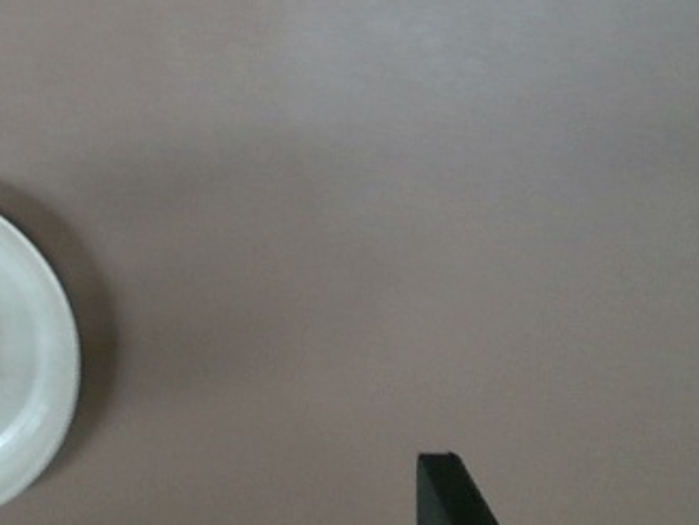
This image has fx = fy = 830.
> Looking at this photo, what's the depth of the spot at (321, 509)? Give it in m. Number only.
0.500
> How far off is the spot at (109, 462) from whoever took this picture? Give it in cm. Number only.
48.9
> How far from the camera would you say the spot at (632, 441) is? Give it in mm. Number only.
501
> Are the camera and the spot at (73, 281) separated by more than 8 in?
yes
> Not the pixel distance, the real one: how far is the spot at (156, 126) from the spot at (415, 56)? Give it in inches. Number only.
5.9
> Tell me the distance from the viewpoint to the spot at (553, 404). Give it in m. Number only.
0.494
